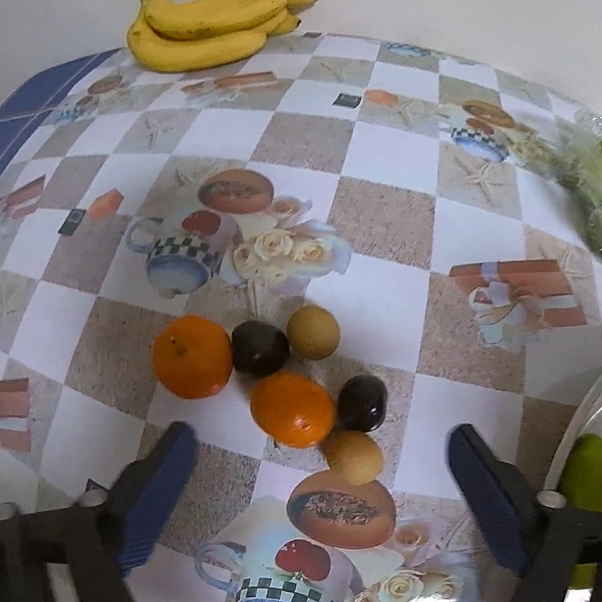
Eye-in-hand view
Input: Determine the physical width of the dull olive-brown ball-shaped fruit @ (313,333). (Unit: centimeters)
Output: around 2.5 cm
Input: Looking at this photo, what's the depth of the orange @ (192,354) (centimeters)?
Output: around 14.8 cm
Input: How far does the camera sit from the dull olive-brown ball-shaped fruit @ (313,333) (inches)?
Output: around 6.5 in
